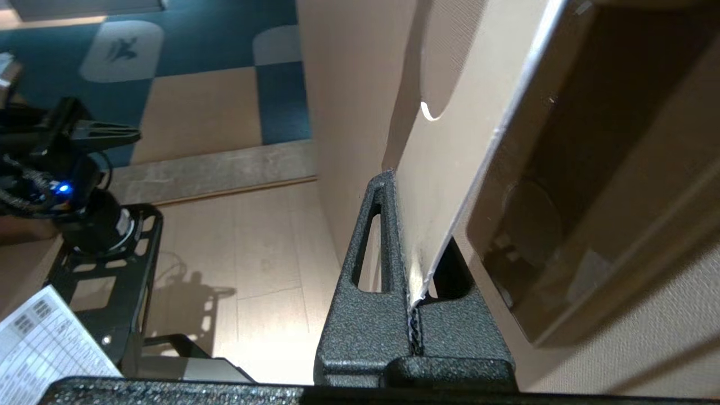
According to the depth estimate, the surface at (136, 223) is 60.5 centimetres from the camera.
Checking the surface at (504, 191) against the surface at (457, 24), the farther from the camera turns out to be the surface at (457, 24).
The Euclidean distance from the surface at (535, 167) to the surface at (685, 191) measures 5.1 centimetres.
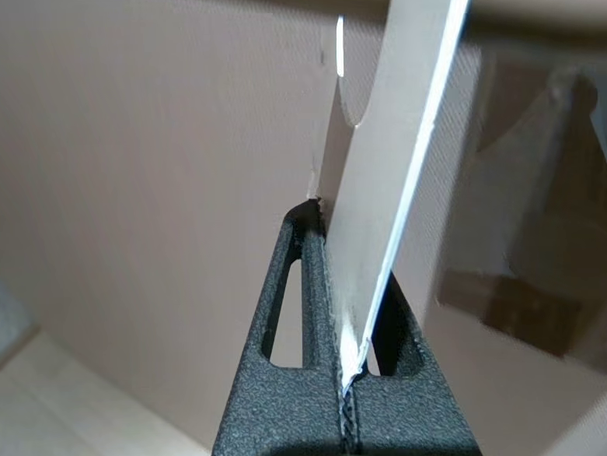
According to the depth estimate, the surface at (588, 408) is 23.1 centimetres from the camera.
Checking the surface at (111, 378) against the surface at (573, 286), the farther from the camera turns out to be the surface at (111, 378).
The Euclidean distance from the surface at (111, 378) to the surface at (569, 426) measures 97.7 centimetres.
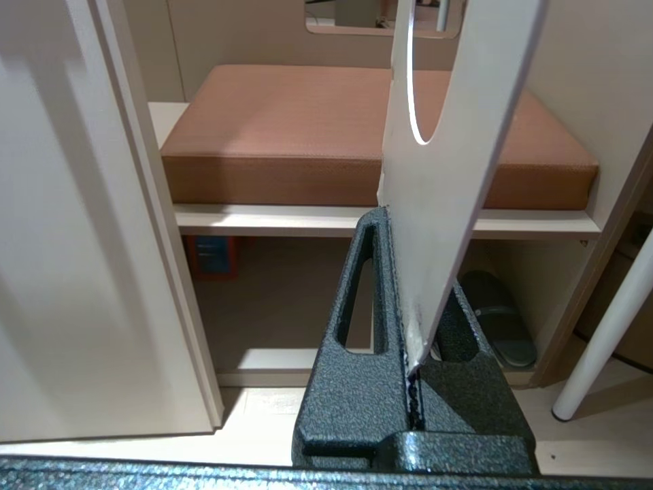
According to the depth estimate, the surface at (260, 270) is 113.4 centimetres from the camera.
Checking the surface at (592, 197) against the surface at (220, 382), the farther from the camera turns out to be the surface at (220, 382).
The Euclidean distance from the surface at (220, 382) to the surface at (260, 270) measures 30.5 centimetres.
